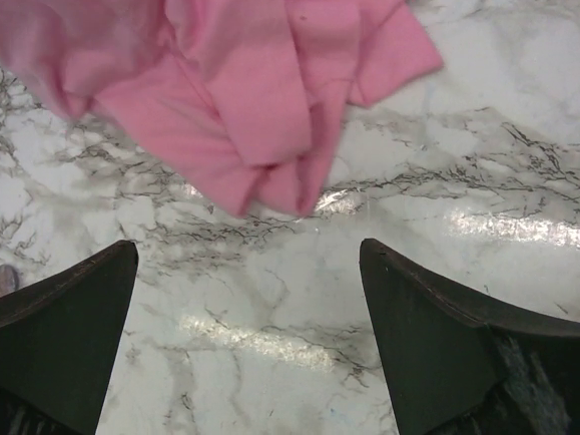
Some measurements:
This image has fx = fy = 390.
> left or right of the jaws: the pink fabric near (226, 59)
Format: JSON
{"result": "left"}
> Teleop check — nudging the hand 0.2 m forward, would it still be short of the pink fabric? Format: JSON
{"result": false}
